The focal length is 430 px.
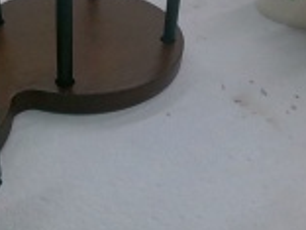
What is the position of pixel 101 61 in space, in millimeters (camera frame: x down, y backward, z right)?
(-26, -204, -25)

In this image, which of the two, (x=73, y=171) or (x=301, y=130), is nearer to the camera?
(x=73, y=171)

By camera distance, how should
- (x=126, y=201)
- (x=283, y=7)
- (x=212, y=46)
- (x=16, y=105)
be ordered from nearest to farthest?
(x=126, y=201)
(x=16, y=105)
(x=212, y=46)
(x=283, y=7)

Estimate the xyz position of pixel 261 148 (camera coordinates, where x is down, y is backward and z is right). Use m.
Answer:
(0.014, -0.185, 0.047)

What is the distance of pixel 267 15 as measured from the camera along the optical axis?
0.936 feet

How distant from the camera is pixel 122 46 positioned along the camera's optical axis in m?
0.218

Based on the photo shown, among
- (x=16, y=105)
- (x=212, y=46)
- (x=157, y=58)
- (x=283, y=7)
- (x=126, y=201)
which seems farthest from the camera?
(x=283, y=7)

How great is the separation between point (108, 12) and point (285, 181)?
13.5 centimetres

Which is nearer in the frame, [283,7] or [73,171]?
[73,171]

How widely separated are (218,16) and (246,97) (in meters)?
0.084

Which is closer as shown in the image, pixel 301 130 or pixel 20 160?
pixel 20 160

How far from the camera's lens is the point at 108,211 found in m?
0.152

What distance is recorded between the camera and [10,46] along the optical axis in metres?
0.206

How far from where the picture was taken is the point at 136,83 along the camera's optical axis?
0.640 ft

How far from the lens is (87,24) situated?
0.230 m

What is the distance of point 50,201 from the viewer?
15.2cm

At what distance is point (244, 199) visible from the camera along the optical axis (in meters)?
0.163

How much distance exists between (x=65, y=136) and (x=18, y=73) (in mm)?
39

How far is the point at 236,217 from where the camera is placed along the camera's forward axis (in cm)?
15.6

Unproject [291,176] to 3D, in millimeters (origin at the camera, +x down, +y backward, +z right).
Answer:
(25, -175, 56)

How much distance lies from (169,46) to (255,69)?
0.163ft

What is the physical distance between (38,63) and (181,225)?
10.0 centimetres

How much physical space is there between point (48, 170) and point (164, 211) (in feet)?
0.153
